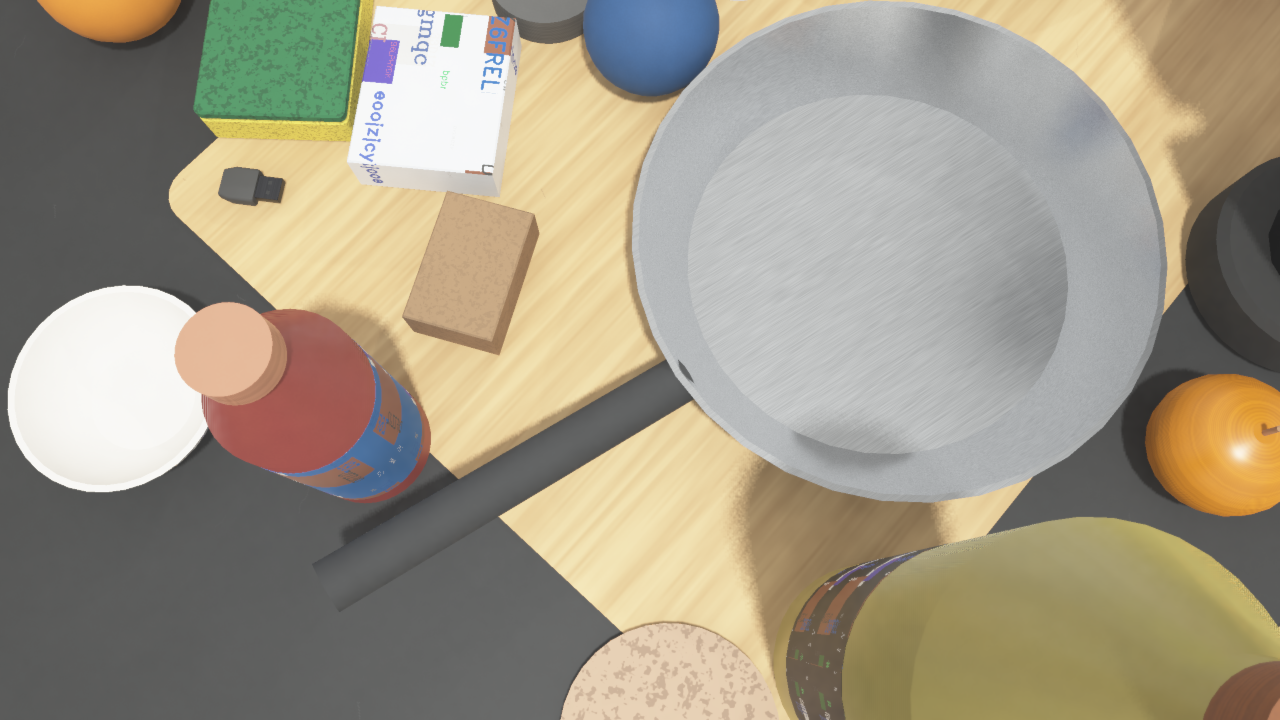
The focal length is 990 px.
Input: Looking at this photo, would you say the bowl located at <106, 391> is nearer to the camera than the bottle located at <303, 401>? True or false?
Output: False.
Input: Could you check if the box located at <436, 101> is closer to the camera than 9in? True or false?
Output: False.
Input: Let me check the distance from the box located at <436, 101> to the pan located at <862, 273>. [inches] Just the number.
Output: 8.8
